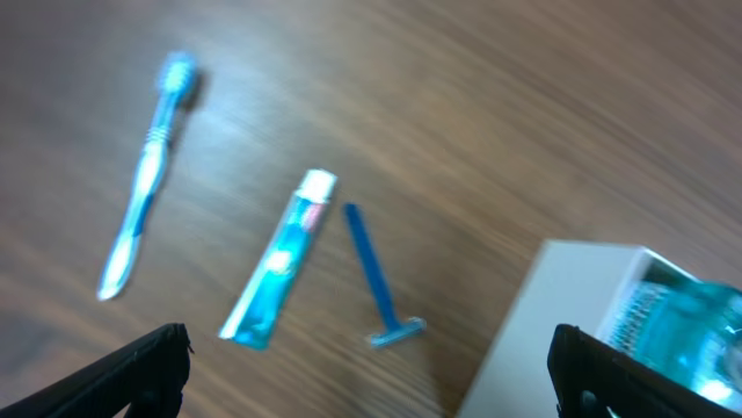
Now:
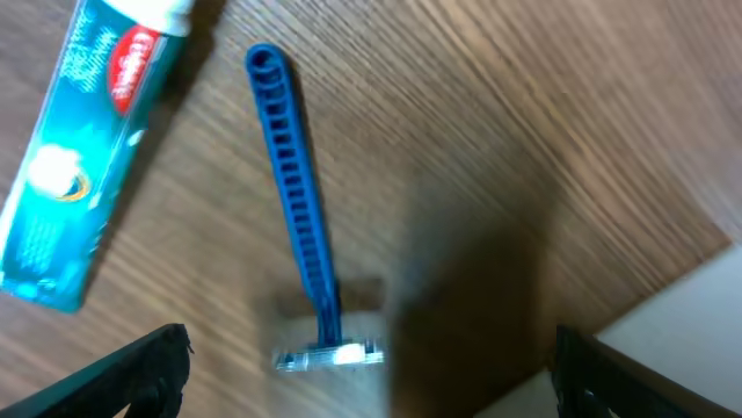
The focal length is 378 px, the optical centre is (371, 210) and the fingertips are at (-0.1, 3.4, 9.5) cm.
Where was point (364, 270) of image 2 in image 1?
[401, 291]
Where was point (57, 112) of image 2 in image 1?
[287, 235]
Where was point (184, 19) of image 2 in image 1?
[328, 198]
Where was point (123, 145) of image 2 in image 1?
[304, 248]
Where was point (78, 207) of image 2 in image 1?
[282, 278]
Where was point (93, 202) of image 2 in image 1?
[288, 275]
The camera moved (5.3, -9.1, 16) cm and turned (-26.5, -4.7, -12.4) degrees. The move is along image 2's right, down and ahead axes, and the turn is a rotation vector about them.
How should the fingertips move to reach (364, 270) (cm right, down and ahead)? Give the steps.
In image 1: (401, 291)
Lens distortion: small
Without the rotation = (401, 291) rotated by (26.5, 4.7, 12.4) degrees = (434, 122)
Shift in y = 122 - 270 = -148 px
Pixels from centre = 122 - 210 = -88 px
Depth = (focal length * move down - pixels from centre * move ahead) / shift = (378 * (-9.1) - (-88) * 16) / (-148) = (-3439.8 - (-1408)) / (-148) = -2031.8 / (-148) = 13.7 cm
Right of the camera = (x - centre x) * depth / focal length = (364 - 371) * 13.7 / 378 = -0.3 cm
Down from the camera = (y - centre y) * depth / focal length = (270 - 210) * 13.7 / 378 = 2.2 cm
Offset = (right, down, depth) - fingertips = (-0.3, 2.2, 13.7) - (-0.1, 3.4, 9.5) = (-0.2, -1.2, 4.2) cm
Would closing now pinch that exact spot? no
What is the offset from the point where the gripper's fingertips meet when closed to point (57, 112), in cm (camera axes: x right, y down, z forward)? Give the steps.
In image 1: (287, 235)
Lens distortion: small
Without the rotation = (287, 235) rotated by (26.5, 4.7, 12.4) degrees = (330, 37)
Shift in x = 330 - 57 = 273 px
Pixels from centre = 330 - 371 = -41 px
Depth = (focal length * move right - pixels from centre * move ahead) / shift = (378 * 5.3 - (-41) * 16) / 273 = (2003.4 - (-656)) / 273 = 2659.4 / 273 = 9.7 cm
Right of the camera = (x - centre x) * depth / focal length = (57 - 371) * 9.7 / 378 = -8.1 cm
Down from the camera = (y - centre y) * depth / focal length = (112 - 210) * 9.7 / 378 = -2.5 cm
Offset = (right, down, depth) - fingertips = (-8.1, -2.5, 9.7) - (-0.1, 3.4, 9.5) = (-8.0, -5.9, 0.2) cm
Would closing now pinch that exact spot? no
